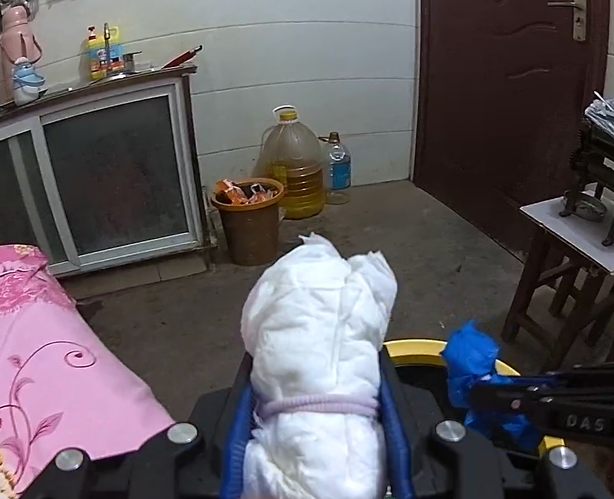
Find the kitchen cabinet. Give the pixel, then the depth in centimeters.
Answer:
[67, 173], 105.4 centimeters

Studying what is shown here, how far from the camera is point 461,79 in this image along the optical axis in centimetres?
151.5

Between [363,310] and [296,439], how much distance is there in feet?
0.138

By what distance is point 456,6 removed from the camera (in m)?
1.376

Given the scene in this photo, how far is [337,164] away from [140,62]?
1031 mm

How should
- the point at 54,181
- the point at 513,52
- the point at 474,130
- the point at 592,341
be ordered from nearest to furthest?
the point at 592,341 → the point at 54,181 → the point at 513,52 → the point at 474,130

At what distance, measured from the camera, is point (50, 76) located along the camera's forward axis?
128.3 centimetres

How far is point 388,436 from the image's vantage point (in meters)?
0.080

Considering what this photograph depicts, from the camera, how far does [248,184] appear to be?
1480mm

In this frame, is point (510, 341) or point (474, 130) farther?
point (474, 130)

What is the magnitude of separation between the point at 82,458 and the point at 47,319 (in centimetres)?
42.8

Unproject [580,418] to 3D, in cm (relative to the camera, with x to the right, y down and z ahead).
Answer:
(12.1, 7.3, 12.4)

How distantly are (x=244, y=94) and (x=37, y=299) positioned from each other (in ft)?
4.770

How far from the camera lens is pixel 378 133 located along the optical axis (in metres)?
1.955

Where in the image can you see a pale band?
[319,406]

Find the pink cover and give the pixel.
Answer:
[5, 465]

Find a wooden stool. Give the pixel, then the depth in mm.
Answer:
[563, 278], 1057 mm

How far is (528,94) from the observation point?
1.171m

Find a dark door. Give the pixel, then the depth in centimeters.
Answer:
(507, 30), 115.3 centimeters

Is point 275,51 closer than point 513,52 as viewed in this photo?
No

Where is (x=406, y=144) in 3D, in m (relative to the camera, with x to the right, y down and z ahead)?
(0.556, -0.591, 2.038)

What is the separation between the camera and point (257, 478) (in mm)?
76

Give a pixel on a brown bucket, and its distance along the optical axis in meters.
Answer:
(250, 223), 1.346 meters
